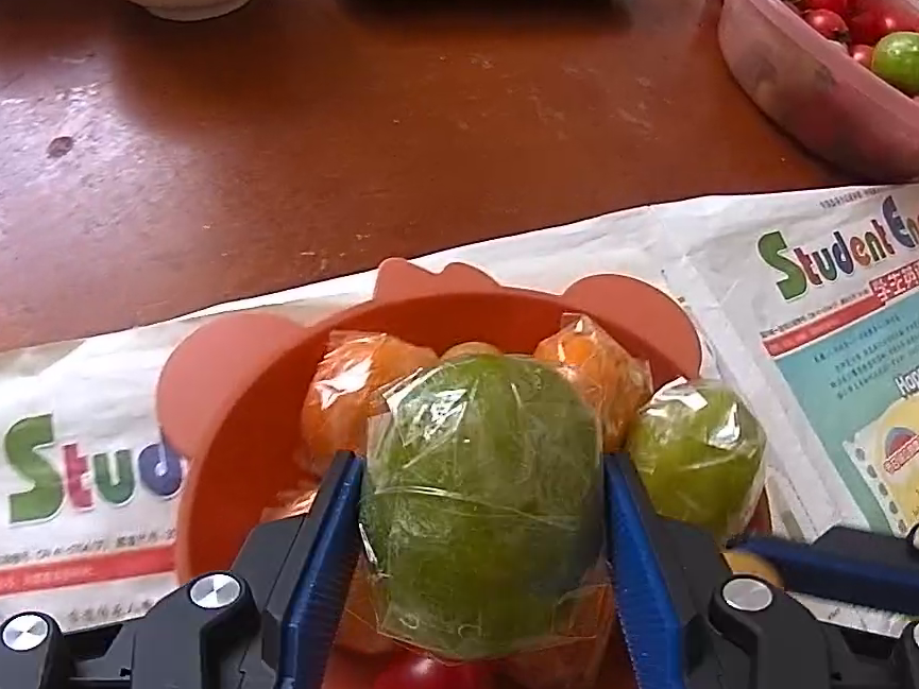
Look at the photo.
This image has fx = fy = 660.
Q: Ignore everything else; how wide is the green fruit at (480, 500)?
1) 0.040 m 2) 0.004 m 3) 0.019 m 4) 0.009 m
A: 1
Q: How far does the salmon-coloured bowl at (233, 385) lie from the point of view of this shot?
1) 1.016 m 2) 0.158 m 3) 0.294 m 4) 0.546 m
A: 2
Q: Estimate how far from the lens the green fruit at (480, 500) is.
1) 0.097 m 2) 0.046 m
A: 1
